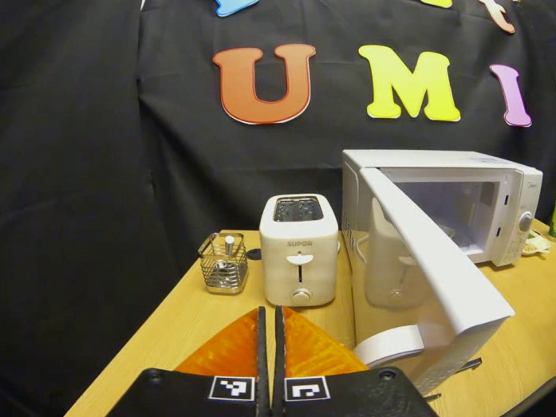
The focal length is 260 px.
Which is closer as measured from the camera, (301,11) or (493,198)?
(493,198)

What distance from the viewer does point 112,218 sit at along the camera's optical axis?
0.590 m

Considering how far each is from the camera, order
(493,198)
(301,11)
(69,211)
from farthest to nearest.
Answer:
(301,11), (69,211), (493,198)

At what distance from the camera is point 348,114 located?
0.683m

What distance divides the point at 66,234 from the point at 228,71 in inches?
26.52

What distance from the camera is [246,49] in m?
0.624

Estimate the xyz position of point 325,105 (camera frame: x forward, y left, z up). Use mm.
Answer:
(678, -140, 339)

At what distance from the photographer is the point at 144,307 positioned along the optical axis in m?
0.687

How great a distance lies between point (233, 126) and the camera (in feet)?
2.257

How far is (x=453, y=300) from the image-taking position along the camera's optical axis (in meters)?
0.083

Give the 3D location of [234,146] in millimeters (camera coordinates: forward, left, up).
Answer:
(705, 124, 202)

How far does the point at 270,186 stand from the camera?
73.7 cm

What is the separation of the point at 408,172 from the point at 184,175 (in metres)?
0.622

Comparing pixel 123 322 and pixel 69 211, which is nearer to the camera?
pixel 69 211

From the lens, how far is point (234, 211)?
770 millimetres

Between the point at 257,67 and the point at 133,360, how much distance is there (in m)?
0.825

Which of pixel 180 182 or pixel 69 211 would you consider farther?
pixel 180 182

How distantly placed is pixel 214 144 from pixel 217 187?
146 mm

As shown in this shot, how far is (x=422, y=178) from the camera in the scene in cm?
34.3

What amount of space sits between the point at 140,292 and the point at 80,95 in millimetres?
669

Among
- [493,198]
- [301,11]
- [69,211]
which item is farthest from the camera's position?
[301,11]

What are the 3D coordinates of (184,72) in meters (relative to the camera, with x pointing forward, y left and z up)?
(0.631, 0.282, 0.462)

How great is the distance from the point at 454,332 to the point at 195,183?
0.762 meters
